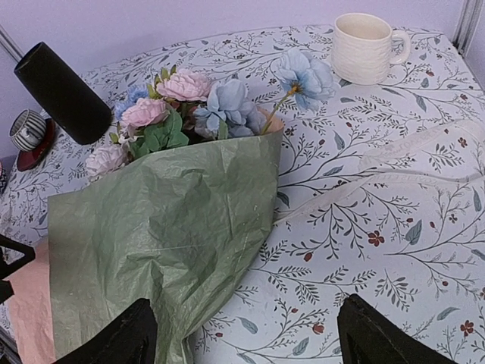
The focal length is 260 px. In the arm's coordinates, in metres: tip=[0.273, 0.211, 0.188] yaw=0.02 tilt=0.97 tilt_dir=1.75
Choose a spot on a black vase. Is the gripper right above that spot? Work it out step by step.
Black vase: at (57, 89)
Where the gripper would land: (286, 311)
Gap right in the image ≈ -0.324 m
Gap up in the image ≈ 0.304 m
Image right, in the arm's axes = (cos(yaw), sin(yaw)) = (cos(0.02), sin(0.02)) = (1.000, 0.020)
Image up, in the arm's axes = (-sin(yaw), cos(yaw)) = (-0.020, 1.000)
Move = gap right × image right + gap up × image up = -0.324 × (1.000, 0.020) + 0.304 × (-0.020, 1.000) = (-0.330, 0.298) m
Target = tip + move = (0.273, 0.211) + (-0.330, 0.298) = (-0.057, 0.509) m
Length of the move = √((-0.330)² + 0.298²) = 0.445 m
Lined up (within 0.02 m)? 0.445 ≥ 0.02, so no
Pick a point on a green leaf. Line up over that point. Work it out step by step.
Green leaf: at (223, 133)
Where the gripper would land: (286, 311)
Gap right in the image ≈ -0.041 m
Gap up in the image ≈ 0.168 m
Image right, in the arm's axes = (cos(yaw), sin(yaw)) = (cos(0.02), sin(0.02)) = (1.000, 0.020)
Image up, in the arm's axes = (-sin(yaw), cos(yaw)) = (-0.020, 1.000)
Move = gap right × image right + gap up × image up = -0.041 × (1.000, 0.020) + 0.168 × (-0.020, 1.000) = (-0.044, 0.167) m
Target = tip + move = (0.273, 0.211) + (-0.044, 0.167) = (0.229, 0.378) m
Length of the move = √((-0.044)² + 0.167²) = 0.173 m
Lined up to begin with (within 0.02 m)? 0.173 ≥ 0.02, so no
